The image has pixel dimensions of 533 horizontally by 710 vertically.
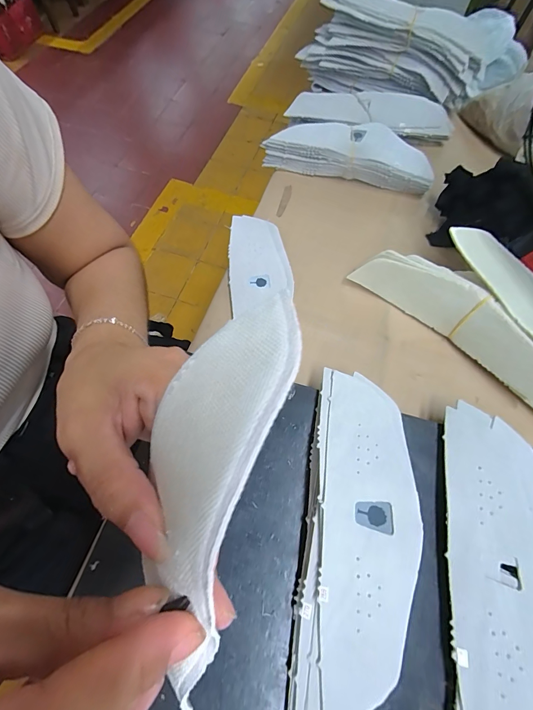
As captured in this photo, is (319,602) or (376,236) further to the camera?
(376,236)

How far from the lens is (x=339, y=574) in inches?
8.26

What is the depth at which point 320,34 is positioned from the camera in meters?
0.449

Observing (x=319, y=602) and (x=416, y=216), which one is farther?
(x=416, y=216)

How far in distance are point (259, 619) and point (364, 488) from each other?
106 millimetres

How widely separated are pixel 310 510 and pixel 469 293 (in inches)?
9.08

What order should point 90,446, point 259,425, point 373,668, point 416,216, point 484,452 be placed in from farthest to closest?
point 416,216 → point 484,452 → point 373,668 → point 90,446 → point 259,425

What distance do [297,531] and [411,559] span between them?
7.3 centimetres

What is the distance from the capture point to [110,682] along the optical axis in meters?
0.087

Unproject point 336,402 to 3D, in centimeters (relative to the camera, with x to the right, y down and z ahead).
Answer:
(5.4, 3.5, 26.7)

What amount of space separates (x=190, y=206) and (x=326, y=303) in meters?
1.285

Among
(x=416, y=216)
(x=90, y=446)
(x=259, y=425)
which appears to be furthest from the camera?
(x=416, y=216)

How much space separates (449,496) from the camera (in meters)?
0.250

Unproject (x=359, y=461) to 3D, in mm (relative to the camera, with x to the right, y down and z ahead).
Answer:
(63, 71, 238)

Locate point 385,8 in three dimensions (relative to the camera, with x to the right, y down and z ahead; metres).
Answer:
(0.147, -0.434, 0.401)

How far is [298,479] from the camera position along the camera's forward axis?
0.259 meters

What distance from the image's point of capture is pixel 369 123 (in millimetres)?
404

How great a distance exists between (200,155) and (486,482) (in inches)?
71.56

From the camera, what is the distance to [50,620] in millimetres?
101

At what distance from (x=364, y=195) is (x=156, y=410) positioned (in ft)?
1.321

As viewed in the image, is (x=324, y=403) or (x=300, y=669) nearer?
(x=300, y=669)

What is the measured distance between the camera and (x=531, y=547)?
0.776 feet

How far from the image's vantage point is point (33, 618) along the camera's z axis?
0.100 meters
